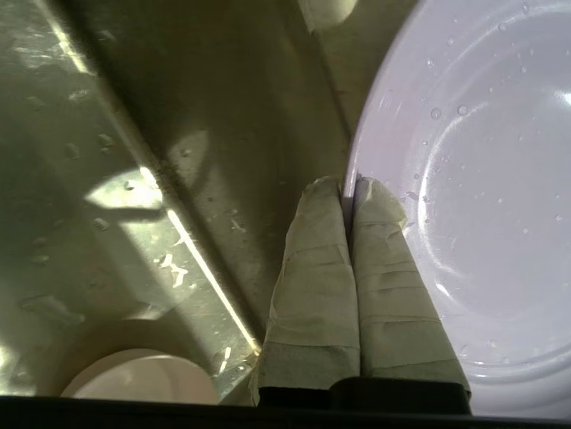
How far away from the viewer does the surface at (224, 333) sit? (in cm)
Maybe 33.6 cm.
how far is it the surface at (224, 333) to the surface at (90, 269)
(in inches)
4.8 in
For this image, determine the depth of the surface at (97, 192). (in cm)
The camera is 27.5 cm from the surface at (97, 192).
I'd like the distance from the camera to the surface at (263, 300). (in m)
Roughly 0.343 m.
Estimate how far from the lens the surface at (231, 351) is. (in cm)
It's 34.2 cm away.
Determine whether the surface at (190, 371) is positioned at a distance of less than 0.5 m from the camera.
Yep.
